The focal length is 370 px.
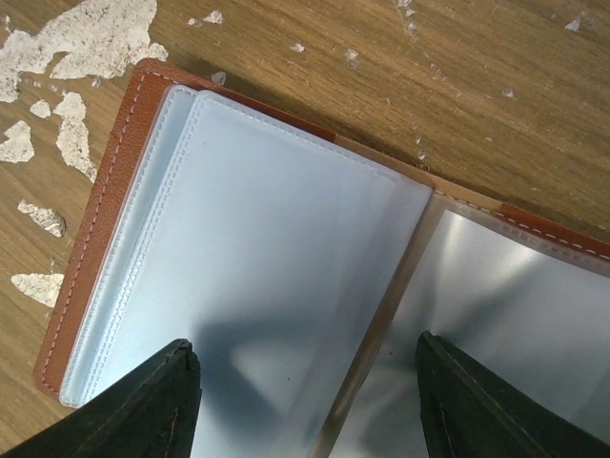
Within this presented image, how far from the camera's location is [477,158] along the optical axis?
95mm

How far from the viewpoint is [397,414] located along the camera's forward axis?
9.8 centimetres

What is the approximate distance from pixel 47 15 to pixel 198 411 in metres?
0.13

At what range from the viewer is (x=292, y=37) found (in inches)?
4.12

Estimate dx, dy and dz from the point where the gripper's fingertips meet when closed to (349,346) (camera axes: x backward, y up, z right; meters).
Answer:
(-0.004, 0.002, 0.011)

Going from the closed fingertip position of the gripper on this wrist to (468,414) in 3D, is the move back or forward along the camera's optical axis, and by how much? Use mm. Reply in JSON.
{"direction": "back", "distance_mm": 25}

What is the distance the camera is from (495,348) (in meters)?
0.09

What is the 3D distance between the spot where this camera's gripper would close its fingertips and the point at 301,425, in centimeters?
2.2

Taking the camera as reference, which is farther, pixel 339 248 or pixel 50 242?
pixel 50 242

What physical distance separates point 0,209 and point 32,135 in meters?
0.03

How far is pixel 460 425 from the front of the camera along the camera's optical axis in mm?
76

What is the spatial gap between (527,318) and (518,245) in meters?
0.02

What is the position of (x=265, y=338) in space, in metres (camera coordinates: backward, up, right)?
(-0.099, -0.029, -0.011)

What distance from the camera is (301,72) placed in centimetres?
10.4

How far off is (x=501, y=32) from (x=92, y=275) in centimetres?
13.0

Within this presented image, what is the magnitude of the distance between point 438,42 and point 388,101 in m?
0.02

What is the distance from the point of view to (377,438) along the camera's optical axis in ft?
0.33

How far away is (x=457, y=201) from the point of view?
0.10 m

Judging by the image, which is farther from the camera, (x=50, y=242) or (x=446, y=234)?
(x=50, y=242)

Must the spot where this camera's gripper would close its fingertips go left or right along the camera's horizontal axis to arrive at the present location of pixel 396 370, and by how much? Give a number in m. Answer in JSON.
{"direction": "right", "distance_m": 0.023}

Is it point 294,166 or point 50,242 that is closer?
point 294,166

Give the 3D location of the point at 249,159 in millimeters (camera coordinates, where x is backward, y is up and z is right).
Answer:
(-96, 18, -15)

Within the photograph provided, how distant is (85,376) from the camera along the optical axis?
108 millimetres

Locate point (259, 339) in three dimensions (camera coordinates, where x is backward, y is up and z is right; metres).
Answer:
(-0.099, -0.029, -0.012)

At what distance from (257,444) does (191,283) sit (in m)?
0.05
